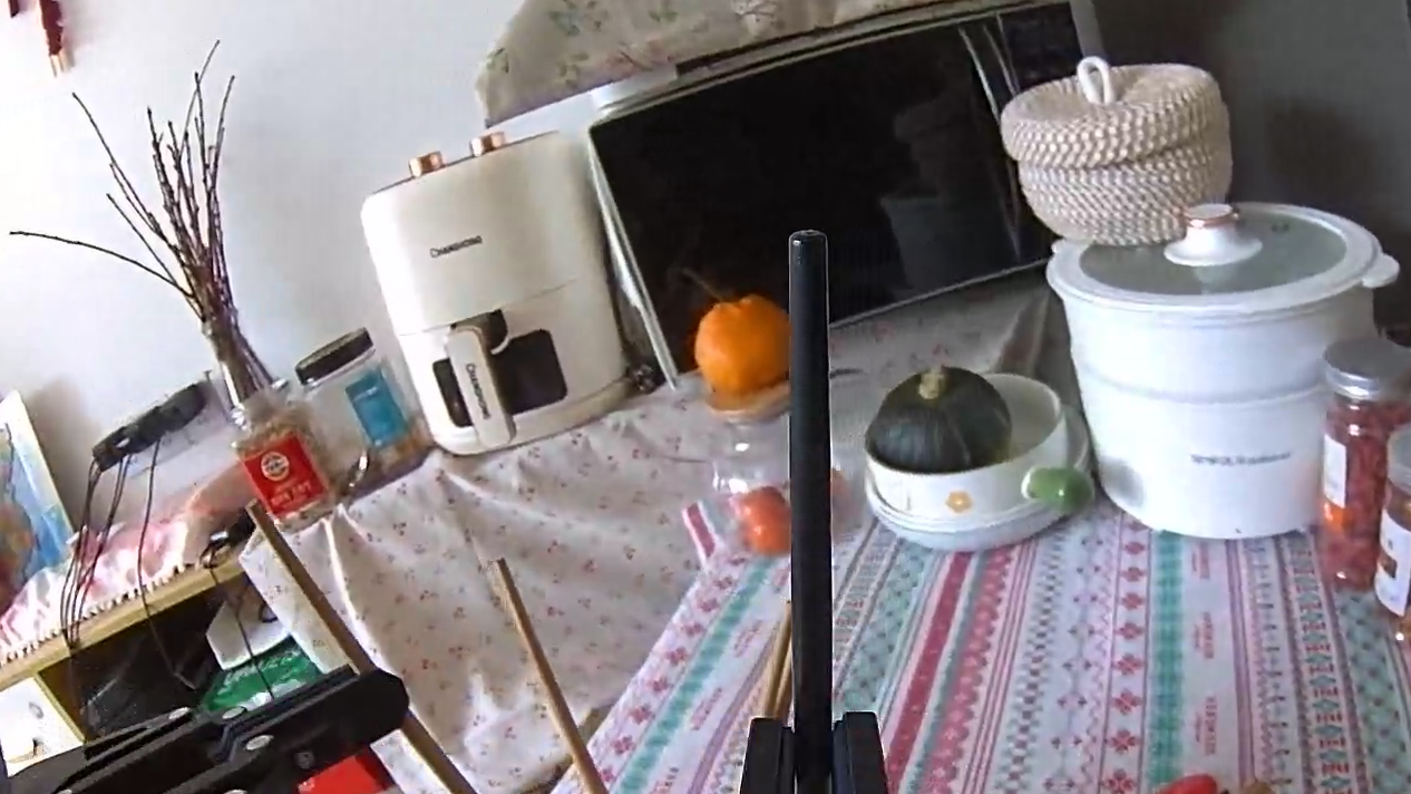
What width must the gripper clear to close on the dark squash @ (942, 422) in cm? Answer: 10.2 cm.
Guess how far the white pot @ (1196, 340) is from the lens. Answer in cm. Answer: 43.8 cm.
